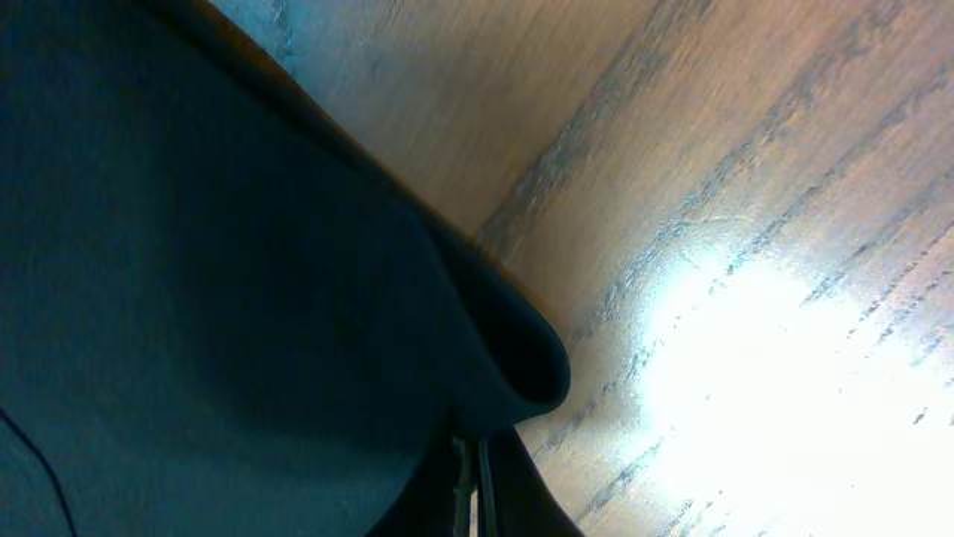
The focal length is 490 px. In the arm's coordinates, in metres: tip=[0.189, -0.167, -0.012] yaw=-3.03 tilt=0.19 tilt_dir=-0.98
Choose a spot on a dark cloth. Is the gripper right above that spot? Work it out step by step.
Dark cloth: pixel (263, 330)
Spot straight below the gripper: (471, 443)
Gap right in the picture ≈ -0.040 m
Gap up in the picture ≈ 0.023 m
Picture right, in the arm's axes = (cos(yaw), sin(yaw)) = (cos(-3.03), sin(-3.03)) = (-0.994, -0.111)
Picture up, in the arm's axes = (-sin(yaw), cos(yaw)) = (0.111, -0.994)
Move = gap right × picture right + gap up × picture up = -0.040 × (-0.994, -0.111) + 0.023 × (0.111, -0.994) = (0.042, -0.018) m
Target = tip + move = (0.189, -0.167) + (0.042, -0.018) = (0.231, -0.185) m
Distance to move = √(0.042² + (-0.018)²) = 0.046 m
Lined up (within 0.02 m)? 0.046 ≥ 0.02, so no
